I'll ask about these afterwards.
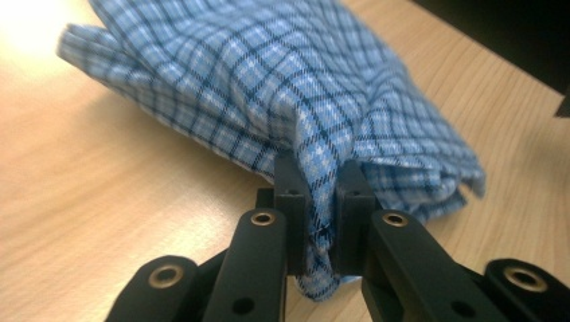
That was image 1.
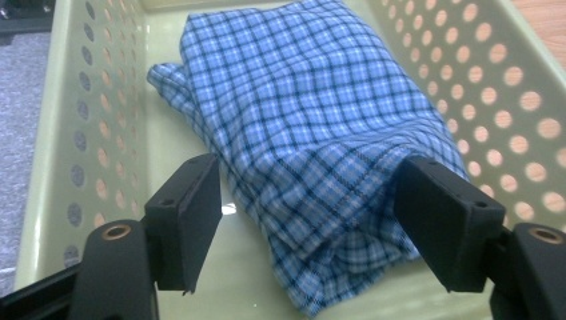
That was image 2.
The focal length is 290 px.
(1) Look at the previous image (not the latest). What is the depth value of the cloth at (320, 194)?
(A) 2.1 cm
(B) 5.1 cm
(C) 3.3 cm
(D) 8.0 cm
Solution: (D) 8.0 cm
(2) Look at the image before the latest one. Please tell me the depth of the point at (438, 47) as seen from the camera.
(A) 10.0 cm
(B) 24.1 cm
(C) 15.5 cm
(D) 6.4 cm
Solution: (B) 24.1 cm
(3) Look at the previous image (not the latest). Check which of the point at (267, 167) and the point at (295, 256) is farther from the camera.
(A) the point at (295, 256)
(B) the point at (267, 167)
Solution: (B) the point at (267, 167)
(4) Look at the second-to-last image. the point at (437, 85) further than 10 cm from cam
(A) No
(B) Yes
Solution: (B) Yes
